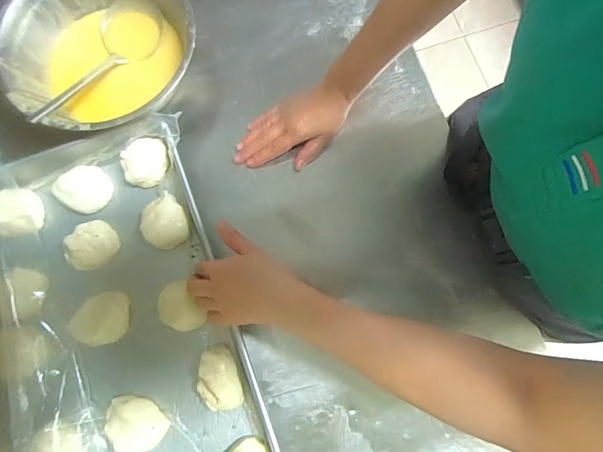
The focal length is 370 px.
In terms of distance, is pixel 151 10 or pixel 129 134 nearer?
pixel 129 134

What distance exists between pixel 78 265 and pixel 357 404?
1.270 feet

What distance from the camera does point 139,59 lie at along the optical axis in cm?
52.3

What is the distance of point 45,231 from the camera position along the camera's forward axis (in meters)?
0.491

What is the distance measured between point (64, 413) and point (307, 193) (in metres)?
0.395

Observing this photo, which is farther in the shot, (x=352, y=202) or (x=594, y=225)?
(x=352, y=202)

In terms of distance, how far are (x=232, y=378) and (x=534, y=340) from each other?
0.385m

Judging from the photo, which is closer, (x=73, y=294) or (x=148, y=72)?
(x=73, y=294)

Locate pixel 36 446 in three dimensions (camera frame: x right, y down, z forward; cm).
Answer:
(-29.4, 24.5, 40.5)

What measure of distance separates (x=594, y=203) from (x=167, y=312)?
0.424m

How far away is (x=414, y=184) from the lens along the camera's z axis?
49.9cm

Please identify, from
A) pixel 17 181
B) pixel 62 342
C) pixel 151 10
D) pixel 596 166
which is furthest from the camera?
pixel 151 10

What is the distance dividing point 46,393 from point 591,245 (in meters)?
0.538

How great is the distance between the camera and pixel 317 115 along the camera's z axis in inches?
18.56

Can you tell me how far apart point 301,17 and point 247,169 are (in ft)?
0.836

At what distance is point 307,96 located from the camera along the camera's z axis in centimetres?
48.3

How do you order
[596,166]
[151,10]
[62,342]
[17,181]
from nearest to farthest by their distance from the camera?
1. [596,166]
2. [62,342]
3. [17,181]
4. [151,10]

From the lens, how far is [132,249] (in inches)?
19.08

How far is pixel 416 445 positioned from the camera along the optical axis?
0.441 meters

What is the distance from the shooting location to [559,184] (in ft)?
0.673

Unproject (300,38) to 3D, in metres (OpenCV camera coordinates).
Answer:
(-0.002, -0.281, 0.549)

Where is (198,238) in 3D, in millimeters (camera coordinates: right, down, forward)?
(-133, 17, 474)

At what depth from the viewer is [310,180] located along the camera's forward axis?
1.669 ft
